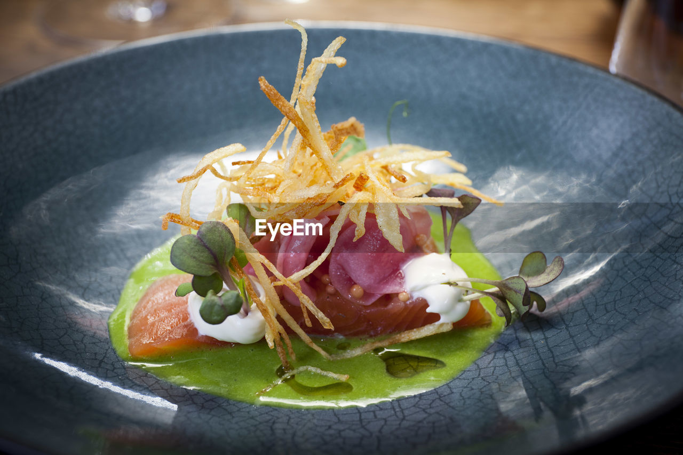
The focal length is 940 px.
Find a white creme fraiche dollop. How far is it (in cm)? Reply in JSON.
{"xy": [231, 323], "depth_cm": 23.7}
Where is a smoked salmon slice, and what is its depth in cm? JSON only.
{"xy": [376, 316], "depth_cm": 24.4}
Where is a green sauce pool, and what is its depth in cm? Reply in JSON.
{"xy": [308, 386], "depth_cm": 22.7}
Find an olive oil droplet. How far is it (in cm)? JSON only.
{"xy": [314, 389], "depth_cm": 22.6}
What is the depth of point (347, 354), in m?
0.24
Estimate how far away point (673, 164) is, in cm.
25.3
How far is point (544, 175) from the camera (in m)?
0.29
